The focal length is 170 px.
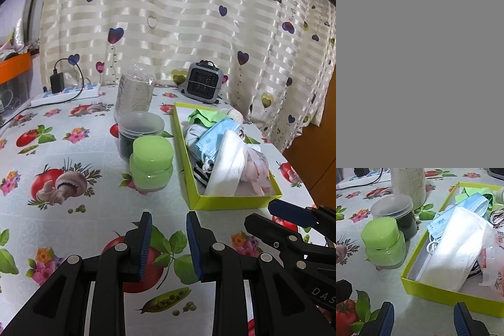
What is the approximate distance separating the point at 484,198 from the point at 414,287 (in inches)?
5.34

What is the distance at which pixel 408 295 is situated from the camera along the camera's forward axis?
0.21 meters

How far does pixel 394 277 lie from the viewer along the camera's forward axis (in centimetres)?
23.8

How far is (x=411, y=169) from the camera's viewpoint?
0.29 meters

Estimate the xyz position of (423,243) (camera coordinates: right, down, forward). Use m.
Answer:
(0.005, -0.012, 0.238)

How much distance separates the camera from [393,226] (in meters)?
0.22

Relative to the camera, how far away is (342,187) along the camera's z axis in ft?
1.96

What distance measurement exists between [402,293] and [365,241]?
8.2 centimetres

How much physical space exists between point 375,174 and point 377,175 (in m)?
0.01

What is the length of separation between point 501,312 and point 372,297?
0.531ft

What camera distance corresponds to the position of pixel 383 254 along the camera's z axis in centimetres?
22.4

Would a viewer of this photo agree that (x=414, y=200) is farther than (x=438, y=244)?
Yes

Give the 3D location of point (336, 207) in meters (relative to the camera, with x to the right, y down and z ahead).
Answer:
(-0.254, -0.139, 0.470)

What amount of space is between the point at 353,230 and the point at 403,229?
0.462 feet

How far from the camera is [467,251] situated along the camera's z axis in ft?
0.60

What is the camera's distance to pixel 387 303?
0.11 meters

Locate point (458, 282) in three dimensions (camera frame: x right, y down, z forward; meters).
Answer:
(0.042, 0.033, 0.184)

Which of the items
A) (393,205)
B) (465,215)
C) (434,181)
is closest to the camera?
(465,215)

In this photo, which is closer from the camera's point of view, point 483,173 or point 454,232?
point 454,232

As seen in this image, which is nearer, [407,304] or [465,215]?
[465,215]

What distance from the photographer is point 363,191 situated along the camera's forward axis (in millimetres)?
516

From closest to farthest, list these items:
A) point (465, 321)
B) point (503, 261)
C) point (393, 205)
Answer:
point (465, 321) → point (503, 261) → point (393, 205)

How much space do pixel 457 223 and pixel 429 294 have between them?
86 millimetres
